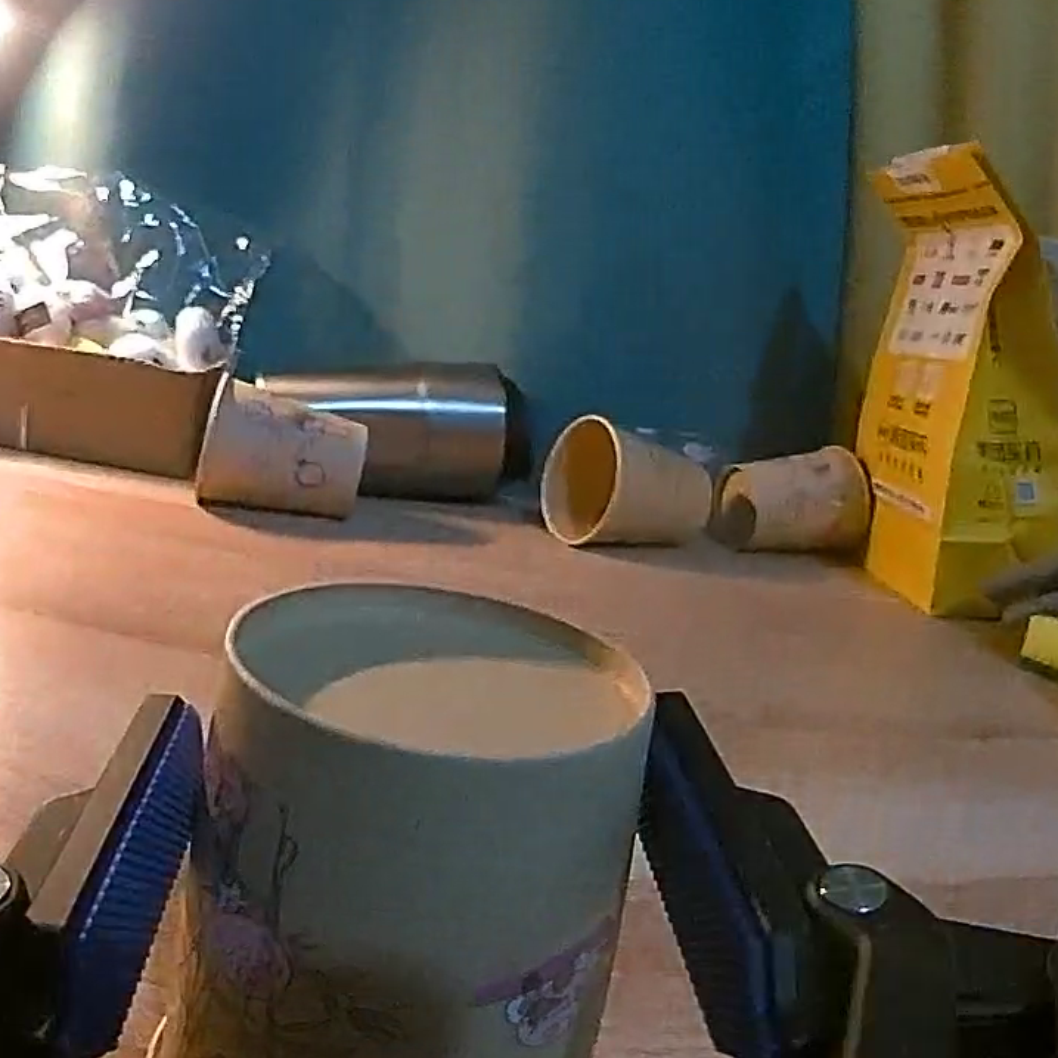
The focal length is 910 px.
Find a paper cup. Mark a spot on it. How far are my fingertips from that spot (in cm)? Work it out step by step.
Where the fingertips would meet: at (426, 726), depth ≈ 12.9 cm
Paper cup: at (611, 487), depth ≈ 52.0 cm
Ahead = object depth - fingertip depth = 52.0 - 12.9 = 39.1 cm
Right of the fingertips ≈ 11.0 cm
Down from the fingertips ≈ -2.9 cm
Total distance = sqrt(ahead^2 + right^2 + down^2) = sqrt(39.1^2 + 11.0^2 + (-2.9)^2) = 40.7 cm
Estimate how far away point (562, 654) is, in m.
0.121
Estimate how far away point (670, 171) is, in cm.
59.1
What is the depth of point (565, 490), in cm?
53.8
